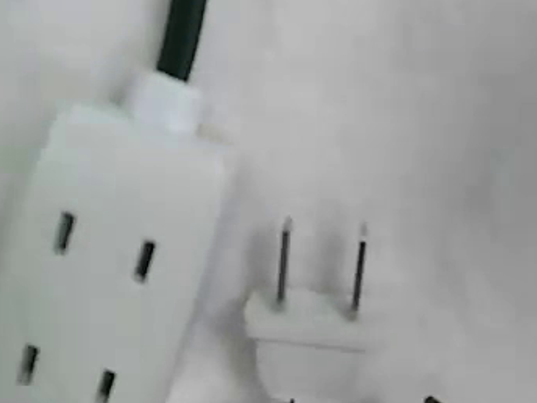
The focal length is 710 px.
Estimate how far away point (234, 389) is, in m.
0.14
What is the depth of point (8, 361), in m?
0.13
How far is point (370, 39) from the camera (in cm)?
11.3
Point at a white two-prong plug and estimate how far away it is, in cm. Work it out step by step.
Pixel: (311, 336)
Opposite edges: (256, 353), (362, 353)
Apparent span = 362 - 256 = 106 px
Real span: about 2.0 cm
Distance from the camera = focal length * real span / apparent span = 710 * 2.0 / 106 = 13.4 cm
